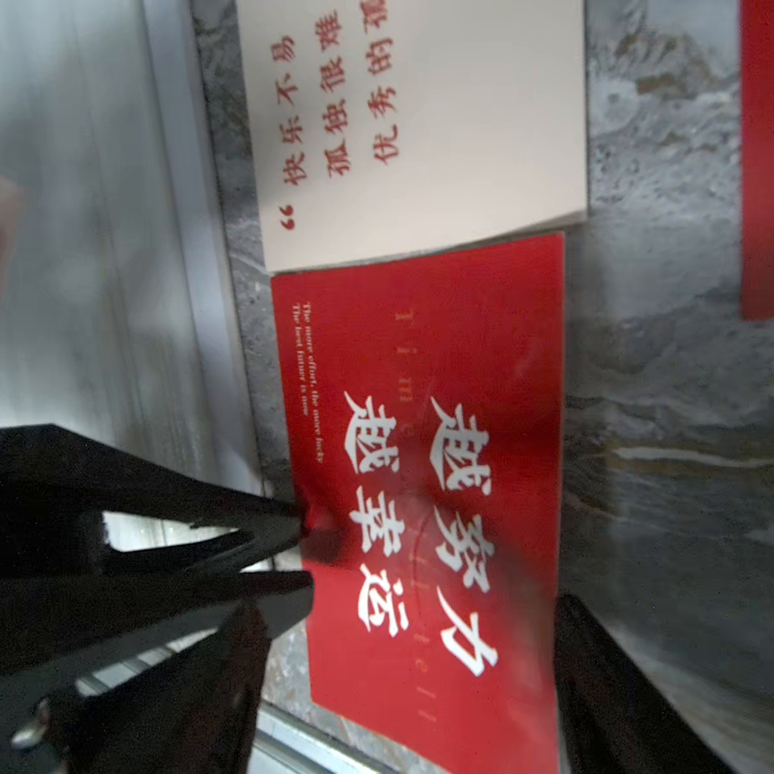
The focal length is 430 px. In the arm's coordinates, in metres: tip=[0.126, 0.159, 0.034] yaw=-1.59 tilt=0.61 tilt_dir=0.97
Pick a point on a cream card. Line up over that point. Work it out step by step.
Cream card: pixel (447, 134)
Going straight down, the gripper lands at: (464, 563)
Error right in the image ≈ -0.006 m
Error up in the image ≈ 0.103 m
Image right, in the arm's axes = (cos(yaw), sin(yaw)) = (cos(-1.59), sin(-1.59)) = (-0.019, -1.000)
Image up, in the arm's axes = (-sin(yaw), cos(yaw)) = (1.000, -0.019)
Move = error right × image right + error up × image up = -0.006 × (-0.019, -1.000) + 0.103 × (1.000, -0.019) = (0.103, 0.004) m
Goal = tip + move = (0.126, 0.159) + (0.103, 0.004) = (0.229, 0.163) m
Length of the move = √(0.103² + 0.004²) = 0.103 m
Lined up before the move (within 0.02 m)? 0.103 ≥ 0.02, so no
